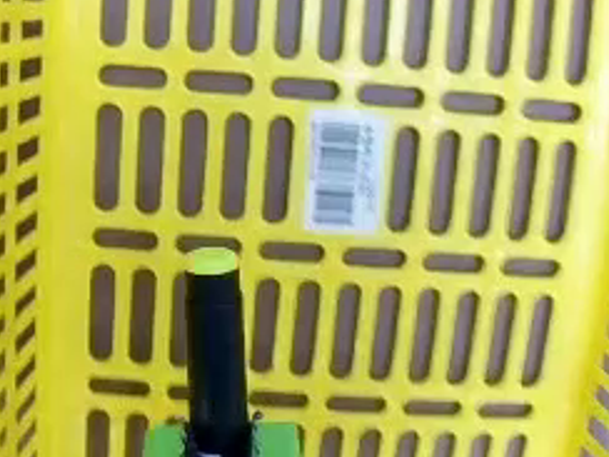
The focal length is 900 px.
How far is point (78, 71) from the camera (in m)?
0.285
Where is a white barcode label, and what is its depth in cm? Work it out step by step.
Position in the image: (348, 138)
Edges: (343, 229), (348, 110)
Apparent size = sqrt((348 - 343)**2 + (229 - 110)**2) = 119 px
Real size ~ 3.9 cm
Distance from the camera = focal length * real size / apparent size = 900 * 3.9 / 119 = 29.5 cm
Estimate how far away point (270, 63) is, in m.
0.282
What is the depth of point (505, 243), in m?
0.293
